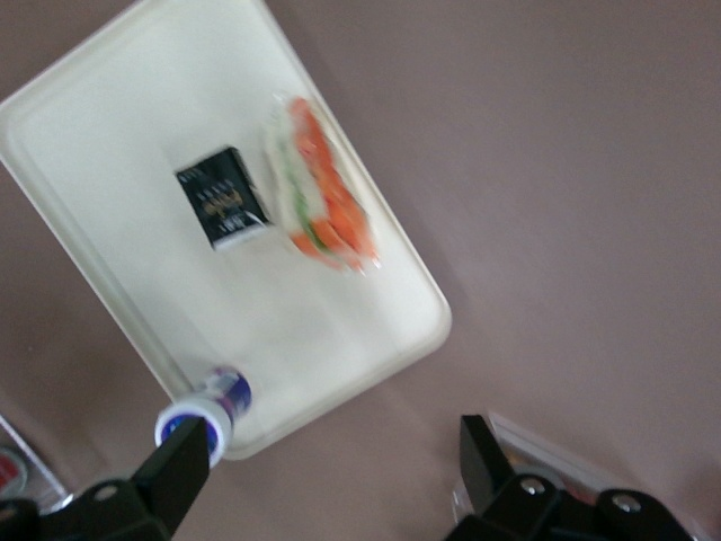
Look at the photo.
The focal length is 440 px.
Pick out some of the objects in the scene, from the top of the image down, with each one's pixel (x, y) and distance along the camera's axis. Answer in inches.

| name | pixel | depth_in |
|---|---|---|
| white tray | [97, 140] | 15.0 |
| small black box | [219, 188] | 14.1 |
| wrapped sandwich | [317, 207] | 13.6 |
| white plastic bottle | [224, 396] | 14.4 |
| clear plastic container | [35, 481] | 16.4 |

